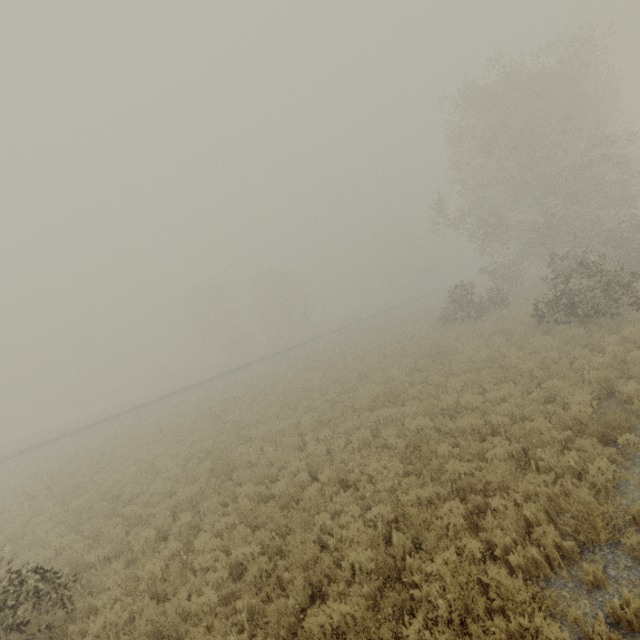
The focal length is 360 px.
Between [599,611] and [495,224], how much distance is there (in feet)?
93.4

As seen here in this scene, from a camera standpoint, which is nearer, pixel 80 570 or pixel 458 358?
pixel 80 570

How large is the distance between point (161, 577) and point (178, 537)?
3.26 feet

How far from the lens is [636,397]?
8.68 m

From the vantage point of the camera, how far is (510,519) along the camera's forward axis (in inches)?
247

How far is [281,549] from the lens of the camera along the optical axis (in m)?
7.78

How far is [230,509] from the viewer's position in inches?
357

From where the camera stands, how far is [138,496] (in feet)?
41.9

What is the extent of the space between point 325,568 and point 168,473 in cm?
888

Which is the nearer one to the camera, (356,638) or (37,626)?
(356,638)

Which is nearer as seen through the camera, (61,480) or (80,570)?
(80,570)

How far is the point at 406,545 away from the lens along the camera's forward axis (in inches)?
257

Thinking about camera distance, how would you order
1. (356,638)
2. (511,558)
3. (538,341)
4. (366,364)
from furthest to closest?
(366,364) > (538,341) > (511,558) > (356,638)

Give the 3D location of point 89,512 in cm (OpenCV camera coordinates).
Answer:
(-755, 629, 1171)

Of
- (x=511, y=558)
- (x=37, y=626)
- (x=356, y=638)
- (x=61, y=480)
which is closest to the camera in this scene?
(x=356, y=638)

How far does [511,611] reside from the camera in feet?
15.3

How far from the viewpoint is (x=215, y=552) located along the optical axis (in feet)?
26.2

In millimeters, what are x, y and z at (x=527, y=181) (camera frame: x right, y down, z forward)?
(14657, -9799, 25272)

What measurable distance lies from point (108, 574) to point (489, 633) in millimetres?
8375

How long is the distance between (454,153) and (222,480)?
99.7ft

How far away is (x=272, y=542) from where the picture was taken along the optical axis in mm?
7789
